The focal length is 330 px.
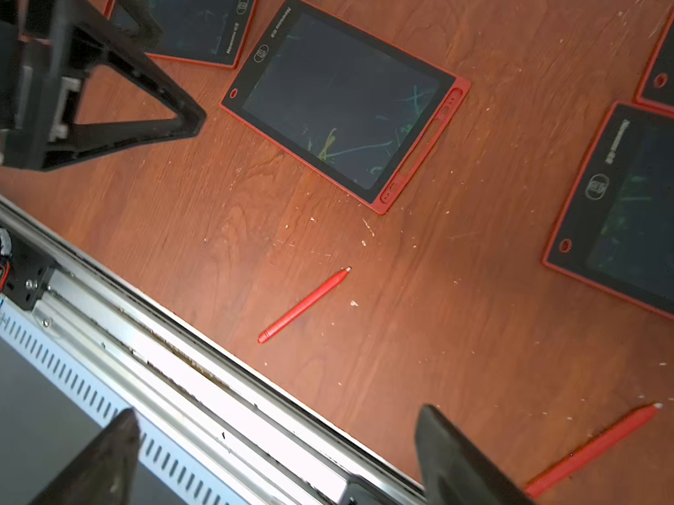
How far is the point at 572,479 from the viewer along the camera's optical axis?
30.7 centimetres

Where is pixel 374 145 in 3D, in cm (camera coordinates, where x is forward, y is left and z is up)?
(34.0, -3.4, 10.0)

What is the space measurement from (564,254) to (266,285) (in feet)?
0.872

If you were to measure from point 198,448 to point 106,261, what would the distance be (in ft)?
0.729

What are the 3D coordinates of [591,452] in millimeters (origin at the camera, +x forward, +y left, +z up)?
(304, -194, -146)

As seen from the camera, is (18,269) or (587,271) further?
(18,269)

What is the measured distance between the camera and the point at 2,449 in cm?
34.5

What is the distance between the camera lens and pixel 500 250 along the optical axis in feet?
1.063

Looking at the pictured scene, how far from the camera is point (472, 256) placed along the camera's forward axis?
32.5cm

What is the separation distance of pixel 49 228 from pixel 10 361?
0.528ft

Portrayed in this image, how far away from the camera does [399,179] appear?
337 millimetres

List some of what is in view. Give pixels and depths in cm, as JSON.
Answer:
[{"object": "slim red plastic stylus", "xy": [304, 305], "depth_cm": 33.4}, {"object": "brown wooden table", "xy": [385, 356], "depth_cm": 32.4}, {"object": "red-framed black writing tablet", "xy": [340, 100], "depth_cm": 34.7}]

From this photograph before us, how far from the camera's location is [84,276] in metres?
0.358

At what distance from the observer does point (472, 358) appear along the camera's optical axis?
319 mm

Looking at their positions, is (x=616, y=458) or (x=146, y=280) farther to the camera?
(x=146, y=280)

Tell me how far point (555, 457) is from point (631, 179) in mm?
223

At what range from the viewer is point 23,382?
0.353 metres

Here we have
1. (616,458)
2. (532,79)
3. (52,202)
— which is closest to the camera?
(616,458)
